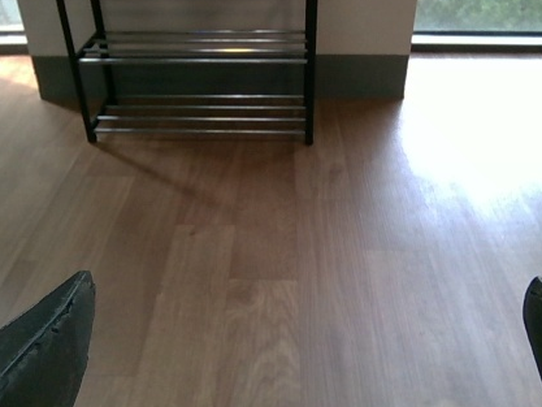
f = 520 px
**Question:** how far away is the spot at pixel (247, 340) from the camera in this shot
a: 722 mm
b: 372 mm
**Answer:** a: 722 mm

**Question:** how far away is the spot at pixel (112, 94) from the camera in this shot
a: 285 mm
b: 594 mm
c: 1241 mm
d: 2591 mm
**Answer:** c: 1241 mm

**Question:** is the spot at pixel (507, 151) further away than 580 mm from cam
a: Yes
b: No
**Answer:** a: Yes

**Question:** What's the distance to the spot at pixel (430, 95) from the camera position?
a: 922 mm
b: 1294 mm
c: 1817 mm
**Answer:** b: 1294 mm

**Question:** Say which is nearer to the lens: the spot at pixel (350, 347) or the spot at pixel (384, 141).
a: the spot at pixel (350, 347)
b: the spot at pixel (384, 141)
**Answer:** a: the spot at pixel (350, 347)

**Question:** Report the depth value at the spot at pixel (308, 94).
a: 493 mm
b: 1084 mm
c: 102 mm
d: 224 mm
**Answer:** b: 1084 mm

